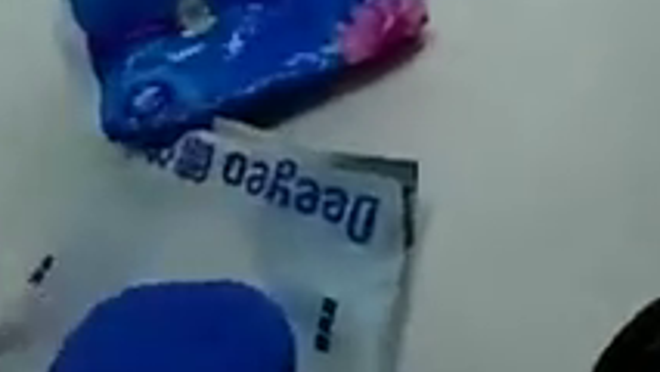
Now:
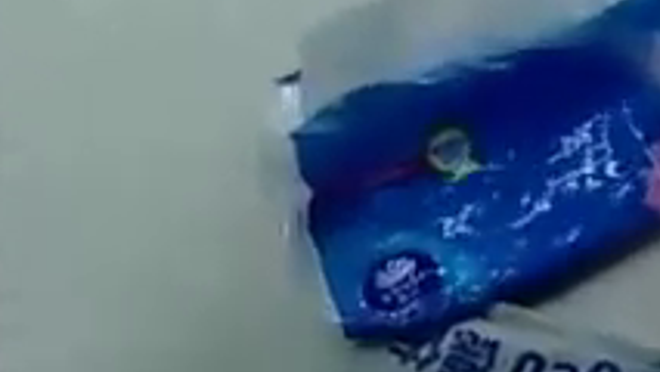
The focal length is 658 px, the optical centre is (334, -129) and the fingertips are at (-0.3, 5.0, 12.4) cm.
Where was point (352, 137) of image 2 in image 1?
out of view
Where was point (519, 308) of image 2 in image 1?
[231, 121]
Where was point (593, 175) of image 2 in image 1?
[299, 27]
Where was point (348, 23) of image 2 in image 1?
out of view
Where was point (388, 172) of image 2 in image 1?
[146, 27]
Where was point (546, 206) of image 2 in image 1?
[258, 48]
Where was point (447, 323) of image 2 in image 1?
[180, 132]
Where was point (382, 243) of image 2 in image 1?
[139, 76]
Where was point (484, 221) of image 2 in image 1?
[212, 58]
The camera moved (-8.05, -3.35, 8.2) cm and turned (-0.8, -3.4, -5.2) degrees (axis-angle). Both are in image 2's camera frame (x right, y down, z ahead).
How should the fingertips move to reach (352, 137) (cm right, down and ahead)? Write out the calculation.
In image 1: out of view, so can't triangulate
Estimated depth ≈ 16.4 cm
Right of the camera ≈ 0.5 cm
Down from the camera ≈ 7.0 cm
Offset = (right, down, depth) − fingertips = (0.5, 7.0, 16.4) − (-0.3, 5.0, 12.4) = (0.8, 2.0, 4.0) cm
If I closed now, would that point be between the fingertips? no
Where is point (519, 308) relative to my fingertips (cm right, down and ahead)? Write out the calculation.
In image 1: (231, 121)
Lens distortion: too large to triangulate
Estimated depth ≈ 14.4 cm
Right of the camera ≈ 5.0 cm
Down from the camera ≈ 11.8 cm
Offset = (right, down, depth) − fingertips = (5.0, 11.8, 14.4) − (-0.3, 5.0, 12.4) = (5.3, 6.8, 2.0) cm
If I closed now, would that point be between the fingertips? no
